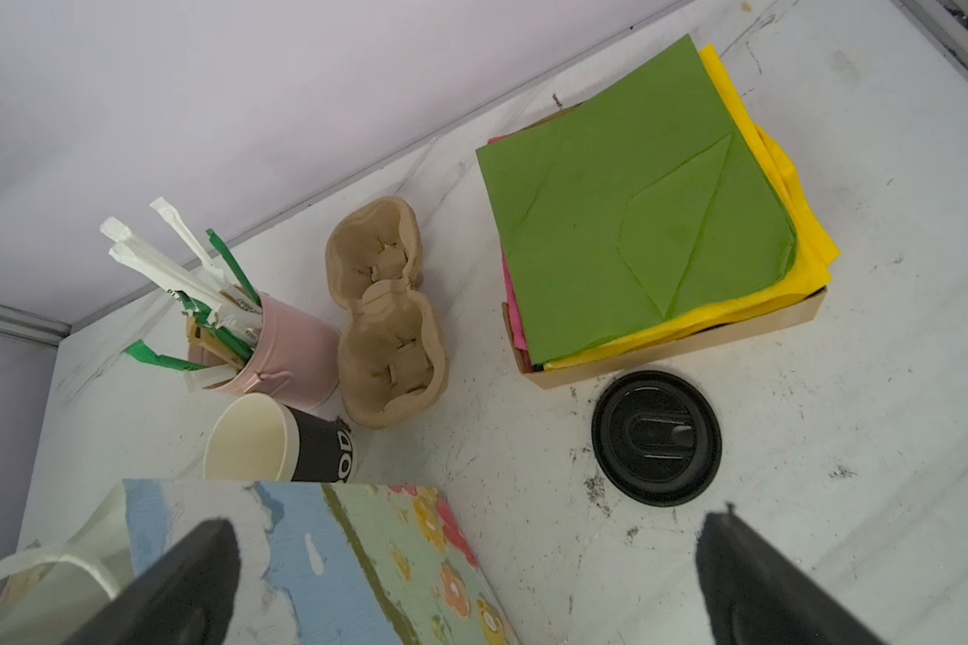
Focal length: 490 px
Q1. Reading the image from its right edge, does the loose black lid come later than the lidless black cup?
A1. No.

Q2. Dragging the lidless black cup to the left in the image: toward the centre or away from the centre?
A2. Away from the centre.

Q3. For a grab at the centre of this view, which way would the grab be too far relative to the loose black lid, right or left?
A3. Left.

